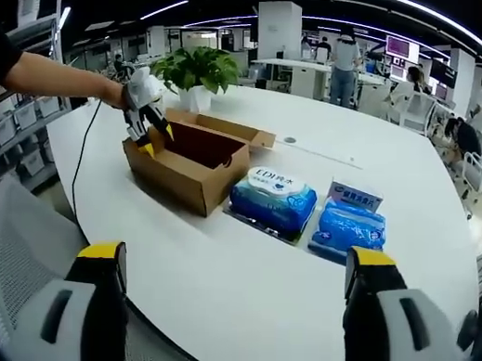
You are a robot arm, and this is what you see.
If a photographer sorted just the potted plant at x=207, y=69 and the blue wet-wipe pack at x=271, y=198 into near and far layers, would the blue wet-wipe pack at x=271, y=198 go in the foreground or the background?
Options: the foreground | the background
the foreground
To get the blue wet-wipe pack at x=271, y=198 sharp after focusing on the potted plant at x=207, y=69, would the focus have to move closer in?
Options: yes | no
yes
